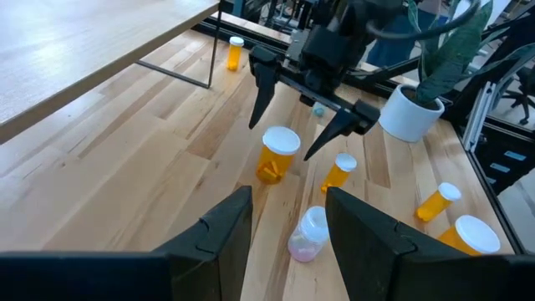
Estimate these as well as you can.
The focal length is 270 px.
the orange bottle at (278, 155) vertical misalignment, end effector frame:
6cm down
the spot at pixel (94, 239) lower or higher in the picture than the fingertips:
lower
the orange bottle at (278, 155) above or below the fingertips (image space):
above
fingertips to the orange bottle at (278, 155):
22cm
